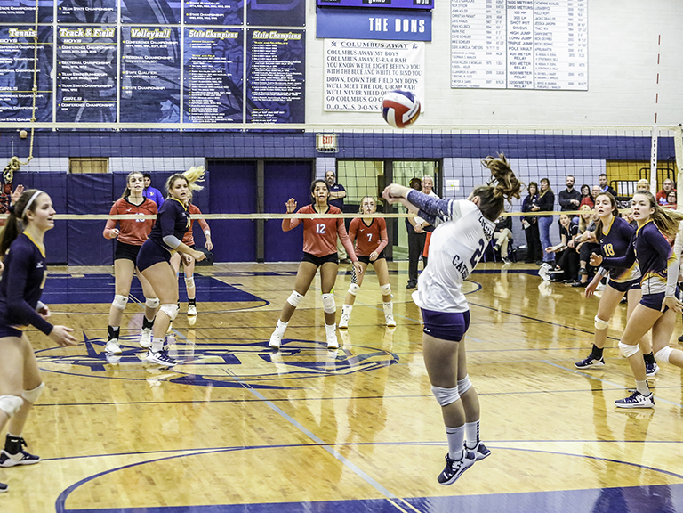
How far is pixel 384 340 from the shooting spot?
8.75 meters

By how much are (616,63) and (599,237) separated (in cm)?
1385

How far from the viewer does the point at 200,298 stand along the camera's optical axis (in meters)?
12.1

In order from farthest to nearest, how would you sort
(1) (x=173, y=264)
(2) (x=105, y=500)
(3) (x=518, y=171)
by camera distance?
(3) (x=518, y=171)
(1) (x=173, y=264)
(2) (x=105, y=500)

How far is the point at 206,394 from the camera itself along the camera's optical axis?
241 inches

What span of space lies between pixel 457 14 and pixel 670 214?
1369 centimetres

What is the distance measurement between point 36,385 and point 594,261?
4.00 meters

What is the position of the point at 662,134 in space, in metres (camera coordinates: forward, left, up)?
(19.74, -7.97, 3.04)

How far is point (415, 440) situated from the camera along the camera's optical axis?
502 cm

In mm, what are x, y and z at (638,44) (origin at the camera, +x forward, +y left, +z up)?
(19571, -7313, 5208)

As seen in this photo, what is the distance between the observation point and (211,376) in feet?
22.3

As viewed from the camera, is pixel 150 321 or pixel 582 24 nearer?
pixel 150 321

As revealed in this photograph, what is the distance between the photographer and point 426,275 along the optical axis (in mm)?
4211

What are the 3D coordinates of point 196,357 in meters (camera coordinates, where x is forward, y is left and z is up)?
(7.62, 1.39, -0.97)

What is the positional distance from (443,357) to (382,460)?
0.87 meters

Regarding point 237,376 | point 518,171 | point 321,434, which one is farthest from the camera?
point 518,171

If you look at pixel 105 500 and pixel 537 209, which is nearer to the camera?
pixel 105 500

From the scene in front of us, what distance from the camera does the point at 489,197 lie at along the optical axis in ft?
13.9

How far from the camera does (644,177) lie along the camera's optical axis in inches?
749

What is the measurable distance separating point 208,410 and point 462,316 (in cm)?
232

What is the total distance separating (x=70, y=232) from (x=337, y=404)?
13.6 metres

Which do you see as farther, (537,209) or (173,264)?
(537,209)

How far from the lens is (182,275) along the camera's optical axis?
16.2 meters
